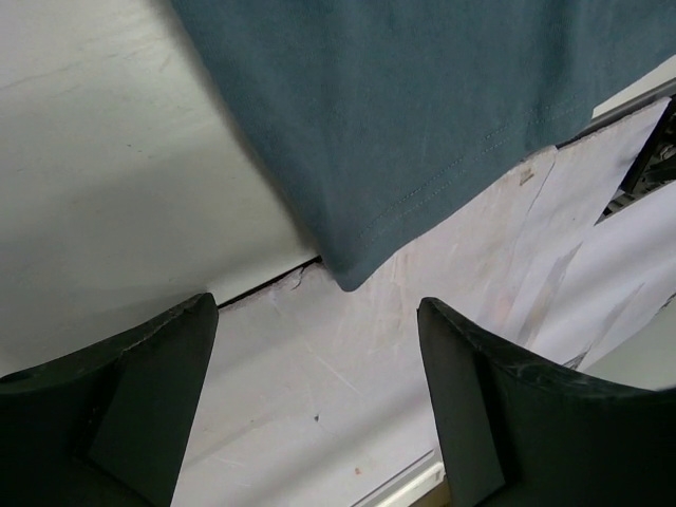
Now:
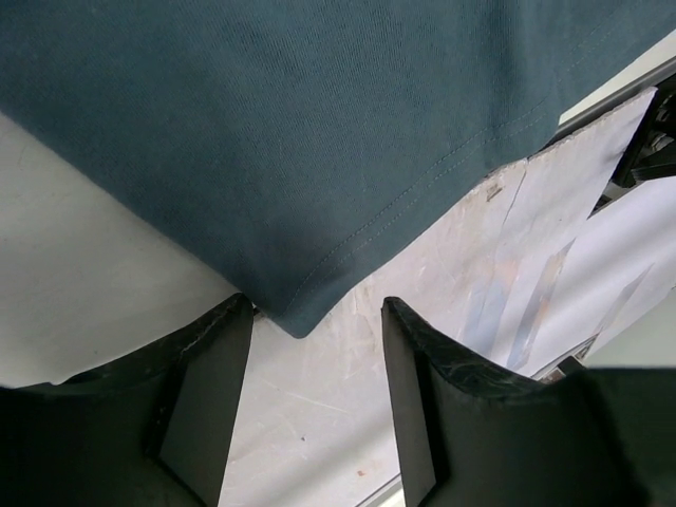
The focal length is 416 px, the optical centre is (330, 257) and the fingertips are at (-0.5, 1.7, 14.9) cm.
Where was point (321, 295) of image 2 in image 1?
[374, 250]
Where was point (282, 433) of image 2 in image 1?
[302, 406]
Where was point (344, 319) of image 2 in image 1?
[382, 285]
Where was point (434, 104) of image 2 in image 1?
[494, 78]
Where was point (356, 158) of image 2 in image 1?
[423, 120]
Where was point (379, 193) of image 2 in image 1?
[435, 158]
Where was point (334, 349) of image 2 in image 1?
[366, 317]
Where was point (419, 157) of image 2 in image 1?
[473, 130]
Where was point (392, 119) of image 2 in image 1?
[458, 87]
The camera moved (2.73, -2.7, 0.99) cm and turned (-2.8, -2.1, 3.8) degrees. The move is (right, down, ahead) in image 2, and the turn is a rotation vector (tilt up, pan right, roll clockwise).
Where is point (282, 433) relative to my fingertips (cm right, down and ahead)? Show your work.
Same point in image 1: (302, 406)
Lens distortion: small
With the camera's turn undone = (302, 406) rotated by (2.8, 2.1, -3.8) degrees = (327, 384)
Shift in y = 384 − 433 = -49 px
Pixels from centre = 384 − 257 = 127 px
Depth = (focal length × move down − pixels from centre × move ahead) ÷ shift = (416 × (-2.7) − 127 × 0.99) ÷ (-49) = (-1123.2 − 125.73) ÷ (-49) = -1248.93 ÷ (-49) = 25.5 cm
Right of the camera = (x − centre x) × depth ÷ focal length = (282 − 330) × 25.5 ÷ 416 = -2.9 cm
Down from the camera = (y − centre y) × depth ÷ focal length = (433 − 257) × 25.5 ÷ 416 = 10.8 cm
From the fingertips = (right, down, depth) − fingertips = (-2.9, 10.8, 25.5) − (-0.5, 1.7, 14.9) = (-2.4, 9.1, 10.6) cm
If I closed now, would that point be between the fingertips? no
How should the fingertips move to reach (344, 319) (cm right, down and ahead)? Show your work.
Same point in image 1: (382, 285)
Lens distortion: small
With the camera's turn undone = (382, 285) rotated by (2.8, 2.1, -3.8) degrees = (399, 261)
Shift in y = 261 − 319 = -58 px
Pixels from centre = 261 − 257 = 4 px
Depth = (focal length × move down − pixels from centre × move ahead) ÷ shift = (416 × (-2.7) − 4 × 0.99) ÷ (-58) = (-1123.2 − 3.96) ÷ (-58) = -1127.16 ÷ (-58) = 19.4 cm
Right of the camera = (x − centre x) × depth ÷ focal length = (344 − 330) × 19.4 ÷ 416 = 0.7 cm
Down from the camera = (y − centre y) × depth ÷ focal length = (319 − 257) × 19.4 ÷ 416 = 2.9 cm
From the fingertips = (right, down, depth) − fingertips = (0.7, 2.9, 19.4) − (-0.5, 1.7, 14.9) = (1.2, 1.2, 4.5) cm
If I closed now, would that point be between the fingertips? no
